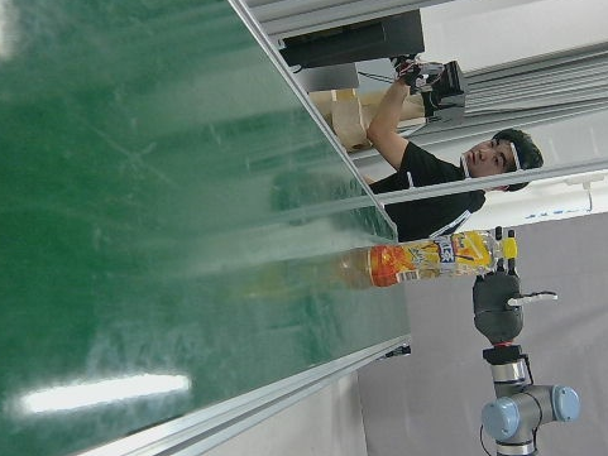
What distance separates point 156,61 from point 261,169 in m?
0.155

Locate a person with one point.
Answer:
(456, 174)

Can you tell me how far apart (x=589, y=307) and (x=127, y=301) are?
161.6 cm

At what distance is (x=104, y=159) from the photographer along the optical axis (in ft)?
0.760

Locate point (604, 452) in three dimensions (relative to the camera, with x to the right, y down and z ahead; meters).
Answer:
(0.801, 0.600, 1.508)

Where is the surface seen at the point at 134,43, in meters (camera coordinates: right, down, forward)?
(-0.078, -0.085, 0.274)

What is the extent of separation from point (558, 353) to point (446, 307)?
32.8 cm

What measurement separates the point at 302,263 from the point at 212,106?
197mm

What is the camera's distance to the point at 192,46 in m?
0.345

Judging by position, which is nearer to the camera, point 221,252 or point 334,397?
point 221,252

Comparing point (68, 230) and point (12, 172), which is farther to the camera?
point (68, 230)

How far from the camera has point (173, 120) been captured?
301 millimetres

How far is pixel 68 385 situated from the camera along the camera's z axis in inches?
7.56

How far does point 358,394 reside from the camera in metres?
1.732

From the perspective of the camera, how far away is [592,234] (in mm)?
1616

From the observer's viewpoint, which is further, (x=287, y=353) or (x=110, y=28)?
(x=287, y=353)

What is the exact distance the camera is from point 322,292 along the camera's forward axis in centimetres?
58.8

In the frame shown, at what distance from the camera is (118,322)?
0.734ft
